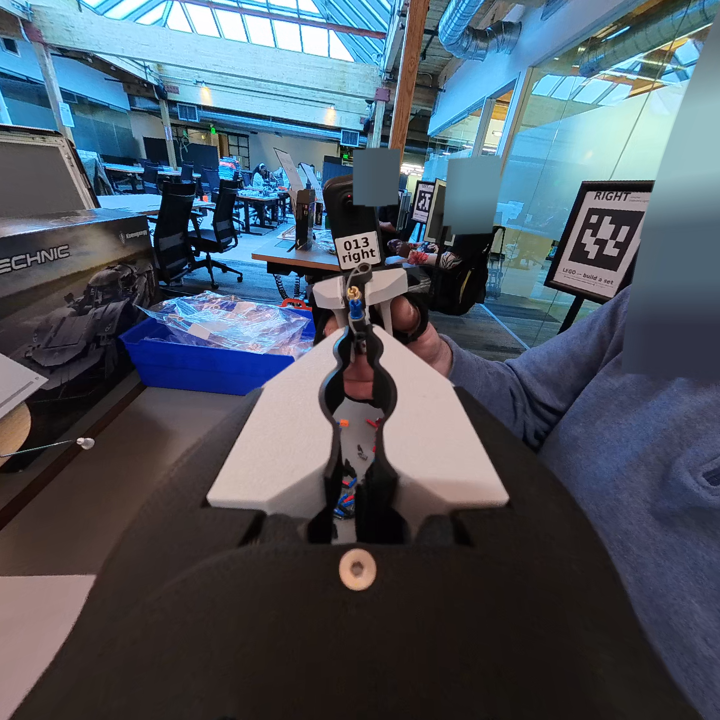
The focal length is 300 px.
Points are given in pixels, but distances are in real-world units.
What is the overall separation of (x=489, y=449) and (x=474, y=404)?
0.016 m

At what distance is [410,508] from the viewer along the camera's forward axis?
6.9 cm

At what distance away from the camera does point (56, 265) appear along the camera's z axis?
15.46 inches

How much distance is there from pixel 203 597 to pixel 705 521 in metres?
0.346

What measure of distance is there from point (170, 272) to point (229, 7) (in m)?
5.050

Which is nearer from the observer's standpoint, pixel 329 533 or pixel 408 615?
pixel 408 615

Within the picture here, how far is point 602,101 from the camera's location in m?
2.336

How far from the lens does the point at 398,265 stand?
9.67 inches

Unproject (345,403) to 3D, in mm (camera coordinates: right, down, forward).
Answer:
(-28, 83, 571)

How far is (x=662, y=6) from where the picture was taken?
2.236 metres

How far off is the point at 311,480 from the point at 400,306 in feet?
0.526

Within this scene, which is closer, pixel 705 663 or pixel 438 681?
pixel 438 681

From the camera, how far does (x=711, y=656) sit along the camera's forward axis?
0.204 metres

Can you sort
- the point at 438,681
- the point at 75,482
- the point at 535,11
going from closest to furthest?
the point at 438,681 < the point at 75,482 < the point at 535,11

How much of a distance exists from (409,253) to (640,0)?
229.5 centimetres

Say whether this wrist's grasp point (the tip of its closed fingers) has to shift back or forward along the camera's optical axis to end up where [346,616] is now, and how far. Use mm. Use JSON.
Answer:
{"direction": "back", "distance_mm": 108}

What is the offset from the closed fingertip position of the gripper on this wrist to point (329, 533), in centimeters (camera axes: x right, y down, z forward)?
(-3.5, 21.6, 19.7)

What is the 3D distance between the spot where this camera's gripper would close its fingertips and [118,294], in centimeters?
55.6

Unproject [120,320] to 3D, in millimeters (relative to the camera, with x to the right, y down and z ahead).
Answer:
(-414, -68, 522)

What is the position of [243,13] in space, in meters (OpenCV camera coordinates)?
(-1.703, -5.087, 4.432)

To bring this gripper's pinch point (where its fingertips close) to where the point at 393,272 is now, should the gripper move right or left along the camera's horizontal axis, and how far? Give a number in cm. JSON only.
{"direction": "right", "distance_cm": 2.0}

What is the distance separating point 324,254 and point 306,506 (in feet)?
6.310

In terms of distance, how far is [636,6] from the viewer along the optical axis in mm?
2063

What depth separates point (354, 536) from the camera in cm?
35.6

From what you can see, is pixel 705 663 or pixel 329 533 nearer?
pixel 705 663

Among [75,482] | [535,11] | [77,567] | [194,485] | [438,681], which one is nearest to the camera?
[438,681]

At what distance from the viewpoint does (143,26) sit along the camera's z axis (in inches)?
189.25
